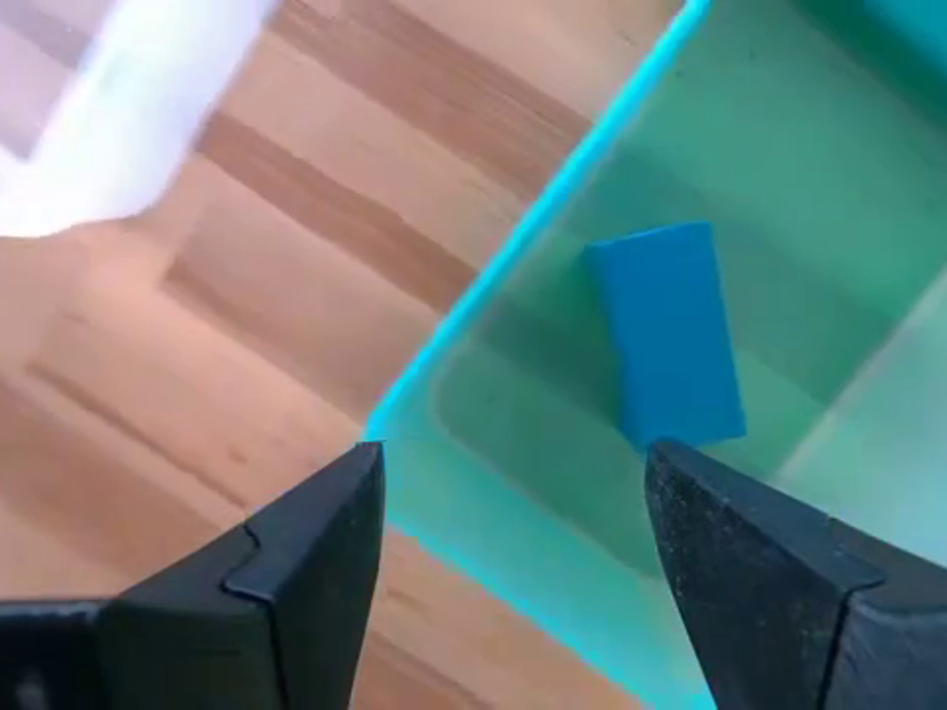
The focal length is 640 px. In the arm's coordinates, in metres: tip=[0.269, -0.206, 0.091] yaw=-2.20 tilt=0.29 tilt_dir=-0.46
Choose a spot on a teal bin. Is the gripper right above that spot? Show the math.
Teal bin: at (898, 225)
Where the gripper would land: (507, 392)
Error right in the image ≈ 0.125 m
Error up in the image ≈ 0.055 m
Image right, in the arm's axes = (cos(yaw), sin(yaw)) = (cos(-2.20), sin(-2.20)) = (-0.589, -0.808)
Image up, in the arm's axes = (-sin(yaw), cos(yaw)) = (0.808, -0.589)
Move = error right × image right + error up × image up = 0.125 × (-0.589, -0.808) + 0.055 × (0.808, -0.589) = (-0.029, -0.133) m
New position = tip + move = (0.269, -0.206) + (-0.029, -0.133) = (0.240, -0.339) m
Distance to move = √((-0.029)² + (-0.133)²) = 0.136 m
Lined up (within 0.02 m)? 0.136 ≥ 0.02, so no
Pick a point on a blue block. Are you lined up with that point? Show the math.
Blue block: at (654, 267)
Where the gripper would land: (507, 392)
Error right in the image ≈ 0.038 m
Error up in the image ≈ 0.038 m
Image right, in the arm's axes = (cos(yaw), sin(yaw)) = (cos(-2.20), sin(-2.20)) = (-0.589, -0.808)
Image up, in the arm's axes = (-sin(yaw), cos(yaw)) = (0.808, -0.589)
Move = error right × image right + error up × image up = 0.038 × (-0.589, -0.808) + 0.038 × (0.808, -0.589) = (0.008, -0.053) m
New position = tip + move = (0.269, -0.206) + (0.008, -0.053) = (0.277, -0.259) m
Distance to move = √(0.008² + (-0.053)²) = 0.054 m
Lined up (within 0.02 m)? 0.054 ≥ 0.02, so no
